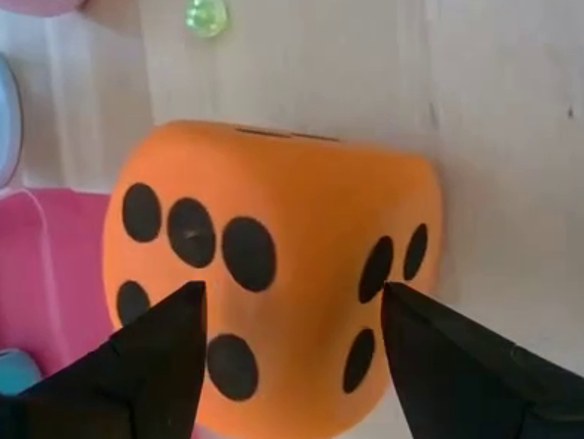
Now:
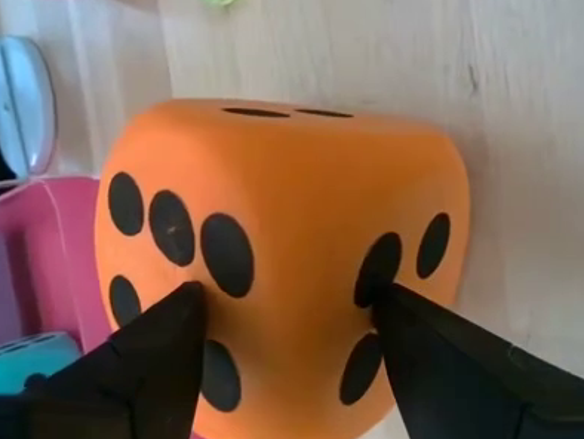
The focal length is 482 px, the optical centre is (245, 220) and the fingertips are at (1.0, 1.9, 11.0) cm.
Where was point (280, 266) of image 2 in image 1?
[297, 264]
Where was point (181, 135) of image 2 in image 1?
[202, 149]
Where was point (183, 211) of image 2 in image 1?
[204, 216]
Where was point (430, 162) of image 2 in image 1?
[415, 179]
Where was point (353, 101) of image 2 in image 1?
[330, 129]
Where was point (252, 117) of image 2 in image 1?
[263, 136]
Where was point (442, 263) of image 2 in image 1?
[421, 267]
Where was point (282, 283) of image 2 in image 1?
[297, 279]
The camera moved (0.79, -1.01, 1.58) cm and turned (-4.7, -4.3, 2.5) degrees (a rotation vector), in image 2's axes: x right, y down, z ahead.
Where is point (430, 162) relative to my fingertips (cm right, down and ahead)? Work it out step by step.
In image 1: (415, 179)
Lens distortion: small
Without the rotation = (415, 179) rotated by (4.7, 4.3, -2.5) degrees = (456, 128)
Shift in y = 128 - 162 = -34 px
Pixels from centre = 128 - 220 = -92 px
Depth = (focal length · move down - pixels from centre · move ahead) / shift = (482 · (-1.01) - (-92) · 1.58) / (-34) = (-486.82 - (-145.36)) / (-34) = -341.46 / (-34) = 10.0 cm
Right of the camera = (x - centre x) · depth / focal length = (430 - 245) · 10.0 / 482 = 3.8 cm
Down from the camera = (y - centre y) · depth / focal length = (162 - 220) · 10.0 / 482 = -1.2 cm
From the fingertips = (right, down, depth) - fingertips = (3.8, -1.2, 10.0) - (1.0, 1.9, 11.0) = (2.8, -3.1, -1.0) cm
Between the fingers? no
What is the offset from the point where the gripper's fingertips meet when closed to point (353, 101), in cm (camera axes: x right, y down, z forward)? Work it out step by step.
In image 1: (330, 129)
Lens distortion: small
Without the rotation = (330, 129) rotated by (4.7, 4.3, -2.5) degrees = (365, 81)
Shift in y = 81 - 101 = -20 px
Pixels from centre = 81 - 220 = -139 px
Depth = (focal length · move down - pixels from centre · move ahead) / shift = (482 · (-1.01) - (-139) · 1.58) / (-20) = (-486.82 - (-219.62)) / (-20) = -267.2 / (-20) = 13.4 cm
Right of the camera = (x - centre x) · depth / focal length = (353 - 245) · 13.4 / 482 = 3.0 cm
Down from the camera = (y - centre y) · depth / focal length = (101 - 220) · 13.4 / 482 = -3.3 cm
From the fingertips = (right, down, depth) - fingertips = (3.0, -3.3, 13.4) - (1.0, 1.9, 11.0) = (2.0, -5.2, 2.4) cm
Between the fingers? no
